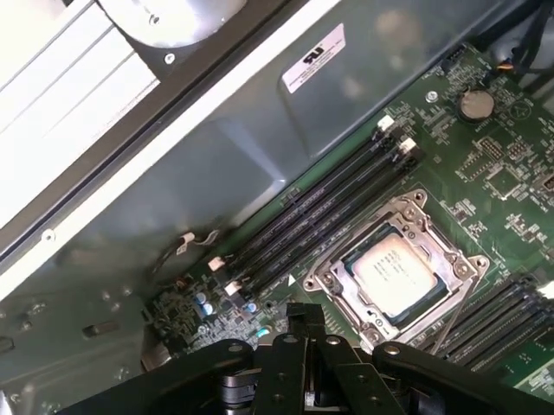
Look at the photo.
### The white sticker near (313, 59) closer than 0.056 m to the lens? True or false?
False.

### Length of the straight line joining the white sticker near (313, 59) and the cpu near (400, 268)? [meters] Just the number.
0.141

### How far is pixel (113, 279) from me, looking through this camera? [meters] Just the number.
0.183

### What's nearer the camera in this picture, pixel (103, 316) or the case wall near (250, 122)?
case wall near (250, 122)

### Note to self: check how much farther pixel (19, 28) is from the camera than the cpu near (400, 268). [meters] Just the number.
0.120

